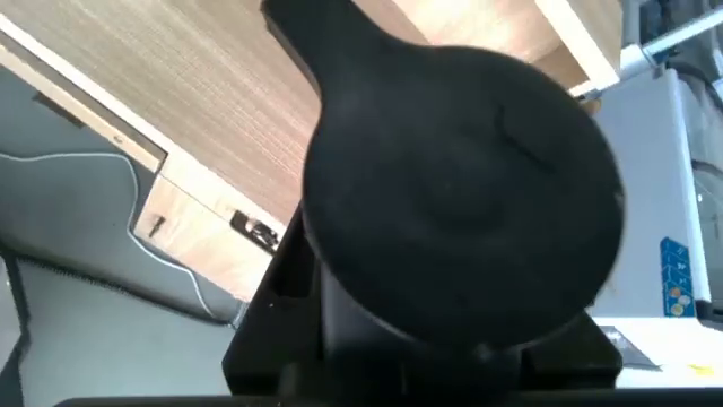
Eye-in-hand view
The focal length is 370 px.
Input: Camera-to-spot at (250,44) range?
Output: 45.6 centimetres.
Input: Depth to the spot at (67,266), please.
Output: 85.0 centimetres.
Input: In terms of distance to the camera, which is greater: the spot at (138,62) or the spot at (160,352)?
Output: The spot at (160,352).
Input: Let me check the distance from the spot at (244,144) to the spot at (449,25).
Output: 43.8 centimetres.
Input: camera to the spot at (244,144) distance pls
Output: 42.2 centimetres.
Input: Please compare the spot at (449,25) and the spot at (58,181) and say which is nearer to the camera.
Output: The spot at (449,25).
